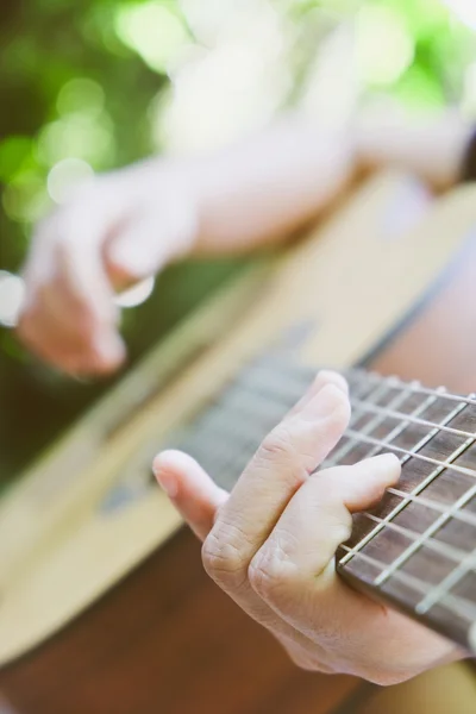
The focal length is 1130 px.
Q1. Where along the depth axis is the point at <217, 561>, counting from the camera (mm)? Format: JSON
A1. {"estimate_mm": 269}

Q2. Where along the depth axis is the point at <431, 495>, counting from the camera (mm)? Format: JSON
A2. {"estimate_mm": 252}

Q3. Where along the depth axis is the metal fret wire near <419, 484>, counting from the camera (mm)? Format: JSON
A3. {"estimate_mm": 257}

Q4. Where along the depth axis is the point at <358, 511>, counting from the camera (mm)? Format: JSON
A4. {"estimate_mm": 258}

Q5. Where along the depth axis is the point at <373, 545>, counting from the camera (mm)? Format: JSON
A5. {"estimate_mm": 251}

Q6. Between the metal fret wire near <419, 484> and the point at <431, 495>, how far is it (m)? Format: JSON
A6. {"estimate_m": 0.005}

